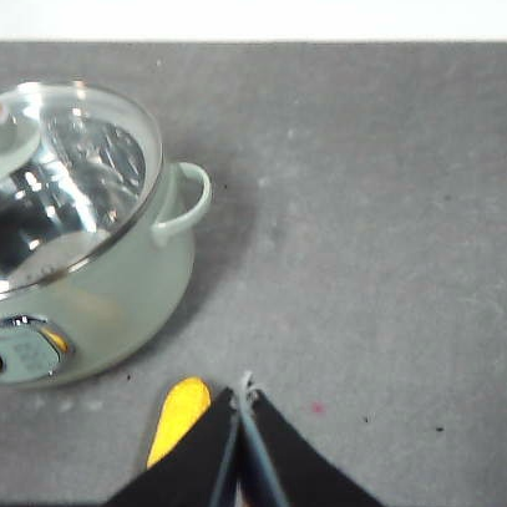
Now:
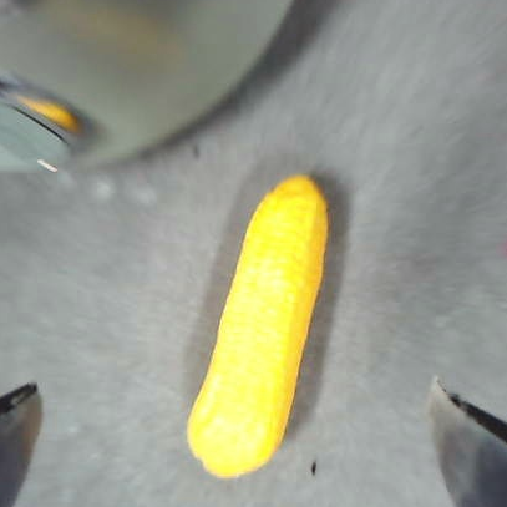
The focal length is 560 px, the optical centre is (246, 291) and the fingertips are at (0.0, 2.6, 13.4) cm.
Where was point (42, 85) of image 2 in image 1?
[56, 322]
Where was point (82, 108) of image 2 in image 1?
[72, 339]
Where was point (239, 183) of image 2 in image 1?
[156, 391]
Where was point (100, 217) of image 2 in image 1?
[63, 423]
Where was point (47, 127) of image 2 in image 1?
[53, 347]
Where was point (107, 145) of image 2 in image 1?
[80, 365]
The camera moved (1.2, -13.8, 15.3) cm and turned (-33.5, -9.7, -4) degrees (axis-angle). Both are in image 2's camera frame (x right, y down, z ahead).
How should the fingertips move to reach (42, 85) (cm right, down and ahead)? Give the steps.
Same point in image 1: (56, 322)
Lens distortion: small
With the camera's turn undone = (56, 322) rotated by (33.5, 9.7, 4) degrees = (149, -43)
Shift in y = -43 - 85 = -128 px
Pixels from centre = -43 - 291 = -334 px
Depth = (focal length * move down - pixels from centre * move ahead) / shift = (560 * (-13.8) - (-334) * 15.3) / (-128) = (-7728 - (-5110.2)) / (-128) = -2617.8 / (-128) = 20.5 cm
Right of the camera = (x - centre x) * depth / focal length = (42 - 246) * 20.5 / 560 = -7.5 cm
Down from the camera = (y - centre y) * depth / focal length = (85 - 291) * 20.5 / 560 = -7.5 cm
Offset = (right, down, depth) - fingertips = (-7.5, -7.5, 20.5) - (0.0, 2.6, 13.4) = (-7.5, -10.1, 7.1) cm
Between the fingers? no
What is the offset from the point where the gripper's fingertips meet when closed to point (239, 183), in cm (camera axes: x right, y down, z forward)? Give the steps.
Same point in image 1: (156, 391)
Lens distortion: small
With the camera's turn undone = (156, 391) rotated by (33.5, 9.7, 4) degrees = (256, 46)
Shift in y = 46 - 183 = -137 px
Pixels from centre = 46 - 291 = -245 px
Depth = (focal length * move down - pixels from centre * move ahead) / shift = (560 * (-13.8) - (-245) * 15.3) / (-137) = (-7728 - (-3748.5)) / (-137) = -3979.5 / (-137) = 29.0 cm
Right of the camera = (x - centre x) * depth / focal length = (239 - 246) * 29.0 / 560 = -0.4 cm
Down from the camera = (y - centre y) * depth / focal length = (183 - 291) * 29.0 / 560 = -5.6 cm
Offset = (right, down, depth) - fingertips = (-0.4, -5.6, 29.0) - (0.0, 2.6, 13.4) = (-0.4, -8.2, 15.6) cm
Between the fingers? no
